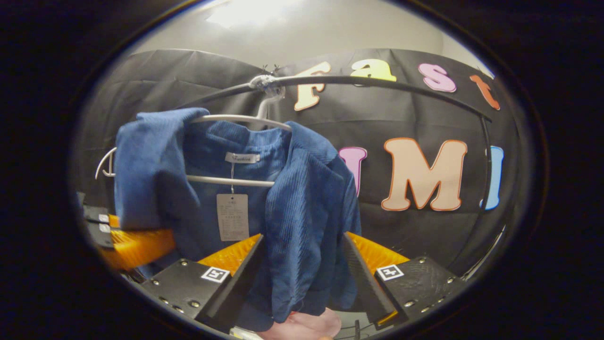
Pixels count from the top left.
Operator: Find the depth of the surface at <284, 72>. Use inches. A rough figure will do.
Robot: Roughly 37 in.
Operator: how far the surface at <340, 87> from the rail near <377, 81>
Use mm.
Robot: Roughly 599 mm.
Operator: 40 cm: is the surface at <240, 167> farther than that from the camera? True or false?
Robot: False.
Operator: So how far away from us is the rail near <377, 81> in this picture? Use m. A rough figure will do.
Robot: Roughly 0.16 m.
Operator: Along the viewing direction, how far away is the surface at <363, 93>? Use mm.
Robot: Roughly 571 mm.
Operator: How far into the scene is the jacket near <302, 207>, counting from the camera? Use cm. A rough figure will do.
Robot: Roughly 18 cm.
